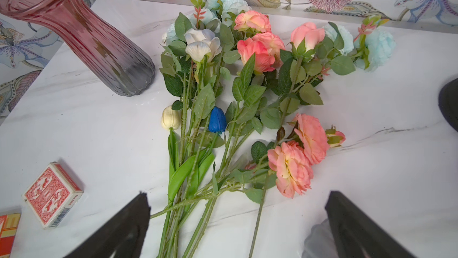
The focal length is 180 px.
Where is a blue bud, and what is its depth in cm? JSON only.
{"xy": [218, 121], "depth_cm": 32.2}
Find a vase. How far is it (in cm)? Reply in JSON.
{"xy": [125, 69], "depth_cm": 35.3}
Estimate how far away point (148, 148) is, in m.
0.36
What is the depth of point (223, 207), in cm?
29.5
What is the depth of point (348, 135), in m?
0.31
